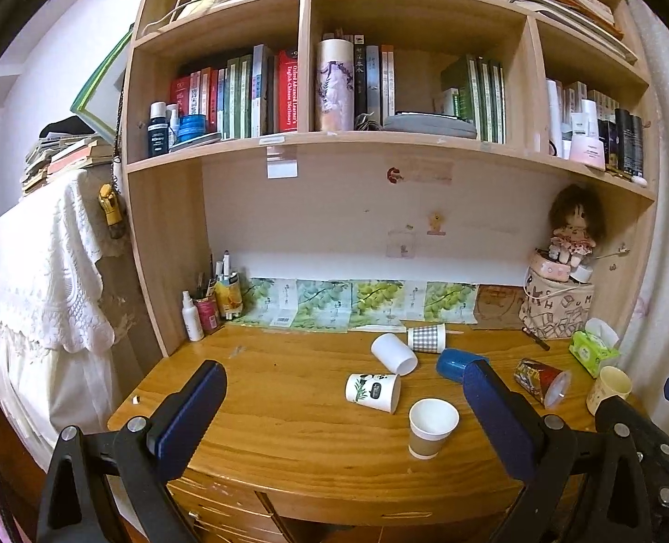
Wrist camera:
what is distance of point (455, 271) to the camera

Roughly 72.6 centimetres.

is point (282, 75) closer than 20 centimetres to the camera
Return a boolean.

False

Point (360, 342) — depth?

Close to 66.8 centimetres.

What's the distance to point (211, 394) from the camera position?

Looks like 9.1 centimetres.

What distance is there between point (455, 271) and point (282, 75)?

Close to 64.2 centimetres.

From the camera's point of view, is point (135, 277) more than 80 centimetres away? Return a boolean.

False

